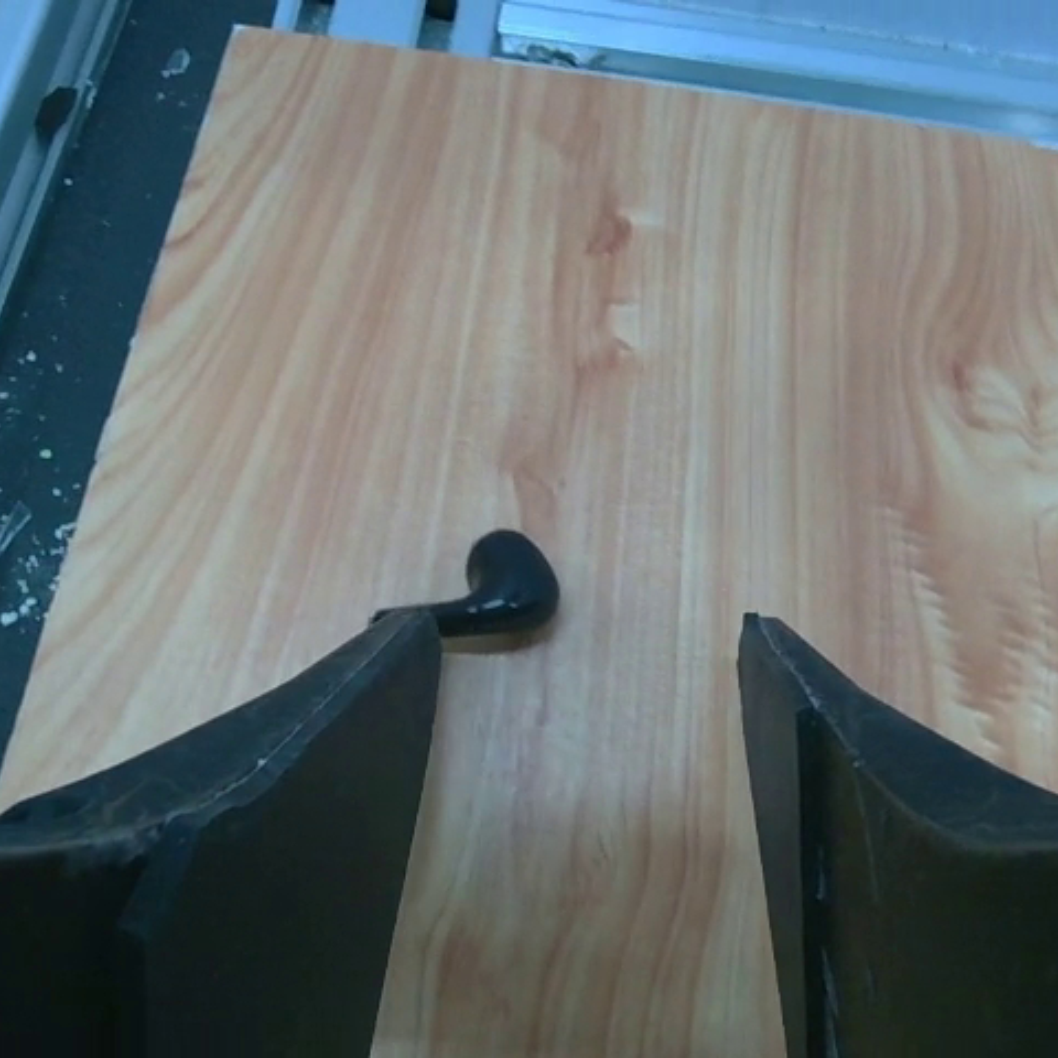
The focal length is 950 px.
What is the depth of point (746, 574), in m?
0.173
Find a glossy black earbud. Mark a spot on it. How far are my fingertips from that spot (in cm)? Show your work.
Where the fingertips would meet: at (584, 638), depth: about 14.9 cm
Glossy black earbud: at (512, 600), depth: about 16.2 cm
Ahead = object depth - fingertip depth = 16.2 - 14.9 = 1.3 cm
Right of the fingertips: about -1.3 cm
Down from the fingertips: about -0.5 cm
Straight-line distance = sqrt(ahead^2 + right^2 + down^2) = sqrt(1.3^2 + (-1.3)^2 + (-0.5)^2) = 1.9 cm
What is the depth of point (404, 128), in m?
0.200
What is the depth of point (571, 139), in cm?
20.2
